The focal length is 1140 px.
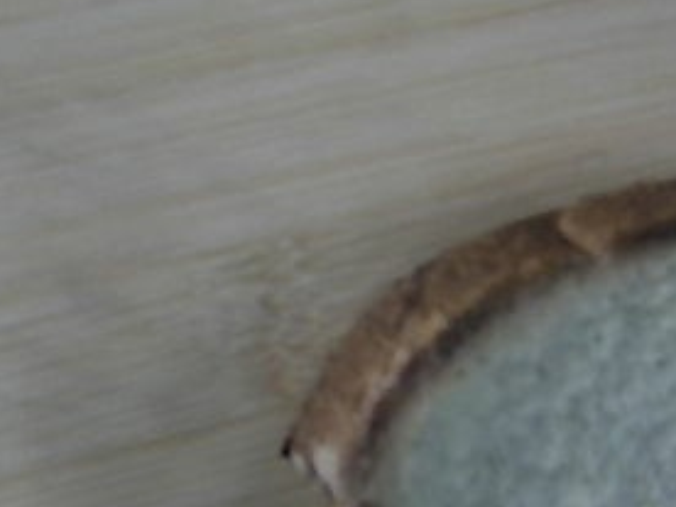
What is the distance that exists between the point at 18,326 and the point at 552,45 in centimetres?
6.4

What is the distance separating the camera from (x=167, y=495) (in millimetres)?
126

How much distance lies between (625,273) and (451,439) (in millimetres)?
25

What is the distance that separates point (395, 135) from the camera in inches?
4.80

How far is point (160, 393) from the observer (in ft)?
0.405

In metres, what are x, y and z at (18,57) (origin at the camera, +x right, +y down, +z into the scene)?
(-0.031, -0.019, 0.113)

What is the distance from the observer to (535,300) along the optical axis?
0.373 ft

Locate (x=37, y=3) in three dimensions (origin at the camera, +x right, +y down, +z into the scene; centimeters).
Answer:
(-2.9, -2.4, 11.2)

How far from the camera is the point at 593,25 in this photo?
12.4 cm

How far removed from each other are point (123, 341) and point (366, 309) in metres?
0.026

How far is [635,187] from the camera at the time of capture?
0.124m

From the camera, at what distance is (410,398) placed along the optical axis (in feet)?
0.372

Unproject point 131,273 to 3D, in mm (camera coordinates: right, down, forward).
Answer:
(-22, 2, 120)

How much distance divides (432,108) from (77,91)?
0.036 metres

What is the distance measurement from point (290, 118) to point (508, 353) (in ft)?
0.108

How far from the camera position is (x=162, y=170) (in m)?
0.118

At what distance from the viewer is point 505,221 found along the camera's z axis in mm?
126
